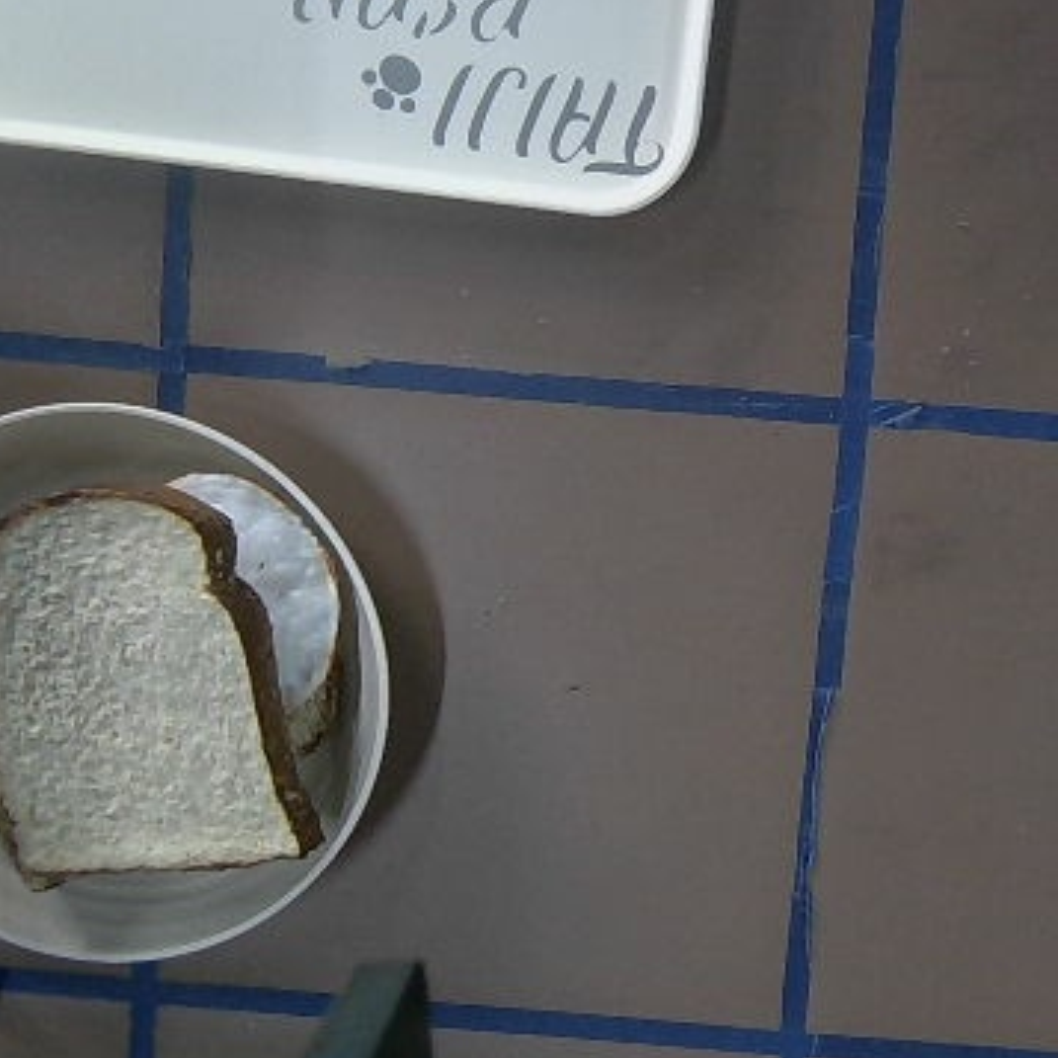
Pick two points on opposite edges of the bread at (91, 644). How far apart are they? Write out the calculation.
Real size ≈ 12.9 cm
Endpoints: (56, 499), (147, 868)
Apparent size = √((147 − 56)² + (868 − 499)²) = 380 px
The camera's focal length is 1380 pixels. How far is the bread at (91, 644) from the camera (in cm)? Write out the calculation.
Distance = focal length × real size / apparent size = 1380 × 12.9 / 380 = 46.8 cm
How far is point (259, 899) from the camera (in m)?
0.486
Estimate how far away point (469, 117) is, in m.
0.474
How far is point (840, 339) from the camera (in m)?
0.483
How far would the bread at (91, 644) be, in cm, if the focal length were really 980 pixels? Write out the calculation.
Distance = focal length × real size / apparent size = 980 × 12.9 / 380 = 33.3 cm
